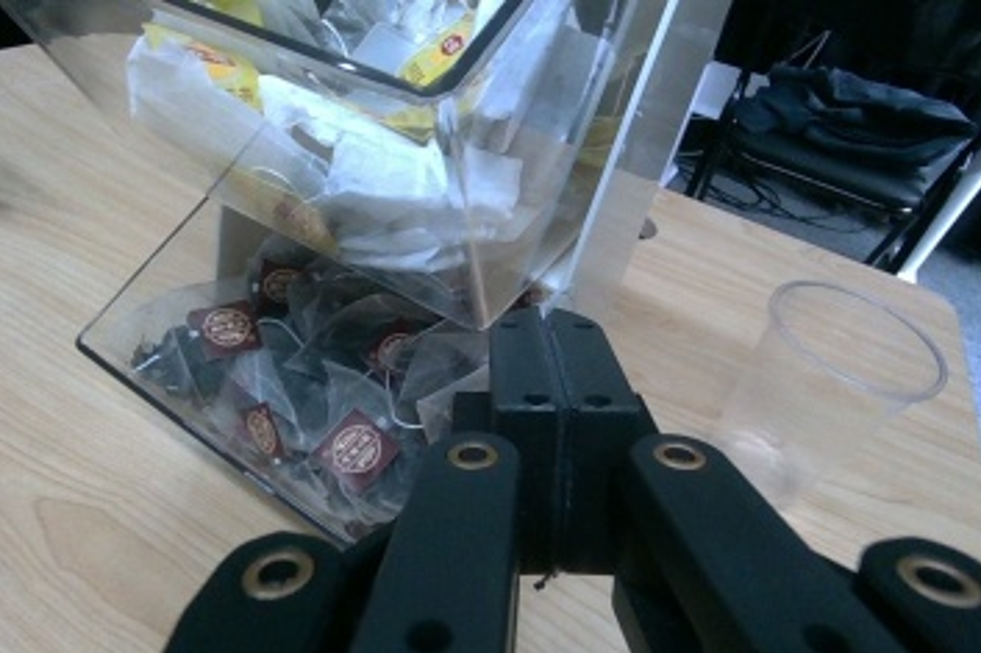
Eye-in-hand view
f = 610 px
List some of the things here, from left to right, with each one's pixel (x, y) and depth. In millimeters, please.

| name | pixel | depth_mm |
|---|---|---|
| tea bag | [170, 90] | 131 |
| tea bag | [179, 365] | 208 |
| tea bag | [268, 376] | 221 |
| tea bag | [323, 290] | 221 |
| tea bag | [365, 462] | 187 |
| tea bag | [365, 337] | 211 |
| tea bag | [376, 176] | 130 |
| clear plastic drawer organizer | [393, 179] | 130 |
| tea bag | [448, 359] | 186 |
| tea bag | [493, 182] | 131 |
| tea bag | [515, 70] | 114 |
| clear plastic cup | [832, 362] | 280 |

